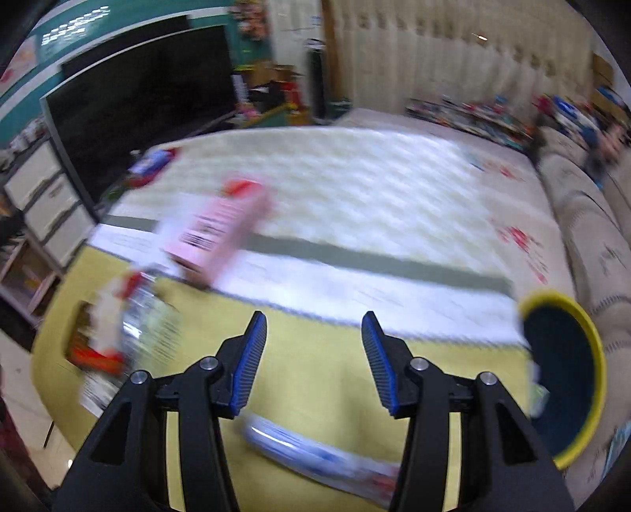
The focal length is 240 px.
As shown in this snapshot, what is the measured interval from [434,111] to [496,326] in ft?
8.09

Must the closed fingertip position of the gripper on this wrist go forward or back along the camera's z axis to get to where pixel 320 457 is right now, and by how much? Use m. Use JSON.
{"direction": "back", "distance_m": 0.034}

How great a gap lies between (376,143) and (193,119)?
5.552 feet

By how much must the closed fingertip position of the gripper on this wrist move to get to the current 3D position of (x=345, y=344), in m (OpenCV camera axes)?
(0.022, 0.025, 0.037)

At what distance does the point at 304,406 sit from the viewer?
0.14 meters

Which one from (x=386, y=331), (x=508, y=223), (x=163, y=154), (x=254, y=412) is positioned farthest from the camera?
(x=508, y=223)

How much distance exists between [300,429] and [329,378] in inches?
1.65

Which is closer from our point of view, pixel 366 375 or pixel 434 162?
pixel 366 375

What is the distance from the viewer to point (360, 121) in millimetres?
1846

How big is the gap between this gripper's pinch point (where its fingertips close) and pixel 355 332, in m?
0.05

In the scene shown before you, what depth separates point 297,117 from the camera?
1.99 meters

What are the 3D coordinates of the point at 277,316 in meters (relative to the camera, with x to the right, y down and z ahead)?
(-0.028, 0.046, 0.185)

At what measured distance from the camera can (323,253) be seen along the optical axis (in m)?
0.22

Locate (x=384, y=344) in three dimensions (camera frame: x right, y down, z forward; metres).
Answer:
(0.029, 0.035, 0.090)

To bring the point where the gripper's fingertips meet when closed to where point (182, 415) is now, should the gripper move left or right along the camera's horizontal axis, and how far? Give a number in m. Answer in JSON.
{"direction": "left", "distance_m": 0.037}

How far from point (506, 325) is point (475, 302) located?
1.50 inches

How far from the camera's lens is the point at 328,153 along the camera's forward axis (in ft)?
1.10

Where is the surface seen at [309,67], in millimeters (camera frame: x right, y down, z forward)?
(-29, -1770, 1738)

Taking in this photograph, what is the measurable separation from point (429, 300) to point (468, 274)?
0.171 ft

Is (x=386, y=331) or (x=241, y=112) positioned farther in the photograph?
(x=241, y=112)

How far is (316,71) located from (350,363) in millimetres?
2423

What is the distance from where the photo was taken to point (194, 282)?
0.21 meters

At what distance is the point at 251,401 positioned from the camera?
0.14 m

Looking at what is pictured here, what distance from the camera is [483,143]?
151.3cm

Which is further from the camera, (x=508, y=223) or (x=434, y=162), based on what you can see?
(x=508, y=223)

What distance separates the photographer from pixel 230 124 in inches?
60.83

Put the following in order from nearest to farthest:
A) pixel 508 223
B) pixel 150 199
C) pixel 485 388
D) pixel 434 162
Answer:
pixel 485 388, pixel 434 162, pixel 150 199, pixel 508 223
